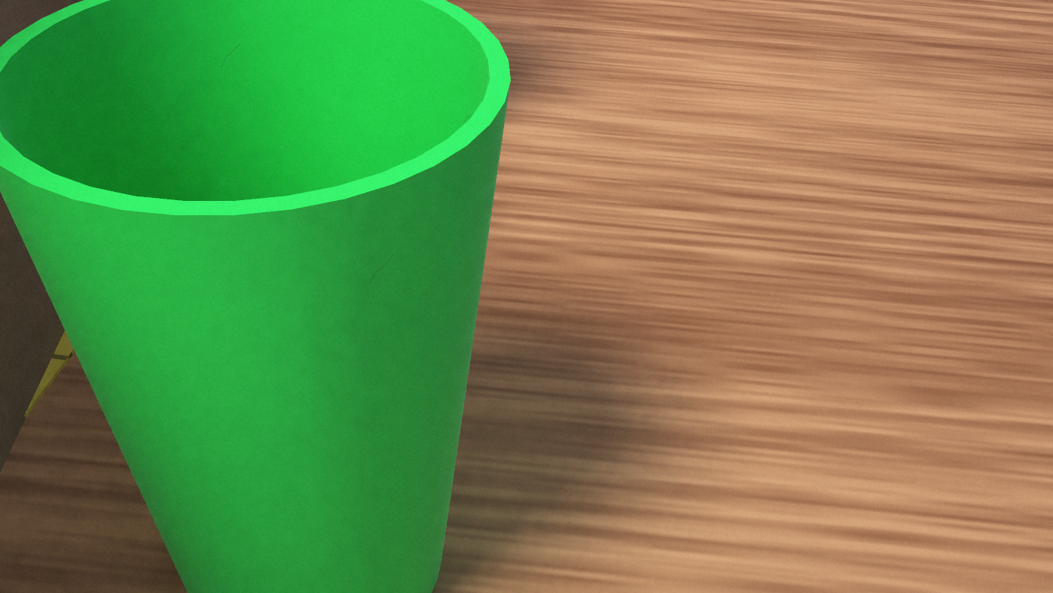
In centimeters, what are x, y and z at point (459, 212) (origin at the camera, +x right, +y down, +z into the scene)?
(-0.9, -1.1, 14.3)

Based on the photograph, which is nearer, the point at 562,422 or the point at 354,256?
the point at 354,256

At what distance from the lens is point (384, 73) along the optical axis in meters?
0.182

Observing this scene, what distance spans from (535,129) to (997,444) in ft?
0.593

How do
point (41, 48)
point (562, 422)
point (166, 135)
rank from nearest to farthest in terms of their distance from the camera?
1. point (41, 48)
2. point (166, 135)
3. point (562, 422)

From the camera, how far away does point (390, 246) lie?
13.4cm

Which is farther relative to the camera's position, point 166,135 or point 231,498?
point 166,135

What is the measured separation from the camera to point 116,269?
0.424ft

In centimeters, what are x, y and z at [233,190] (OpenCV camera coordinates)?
(-5.4, -2.0, 19.5)

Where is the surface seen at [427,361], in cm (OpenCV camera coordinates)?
(-1.5, 1.0, 15.7)

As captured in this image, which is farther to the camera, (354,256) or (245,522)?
(245,522)

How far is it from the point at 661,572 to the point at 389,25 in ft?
0.404

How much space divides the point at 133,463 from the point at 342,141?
0.067m

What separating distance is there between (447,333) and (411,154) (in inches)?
1.69

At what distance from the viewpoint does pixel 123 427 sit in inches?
6.28

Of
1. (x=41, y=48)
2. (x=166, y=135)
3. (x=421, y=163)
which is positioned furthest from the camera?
(x=166, y=135)

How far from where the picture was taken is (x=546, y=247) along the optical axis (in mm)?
308

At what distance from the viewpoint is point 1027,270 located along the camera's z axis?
1.011 ft

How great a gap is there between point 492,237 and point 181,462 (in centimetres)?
16.5

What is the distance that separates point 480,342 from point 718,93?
0.540ft

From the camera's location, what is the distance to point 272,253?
0.127 m

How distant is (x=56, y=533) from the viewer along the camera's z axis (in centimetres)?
22.1

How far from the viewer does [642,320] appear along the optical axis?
0.283m
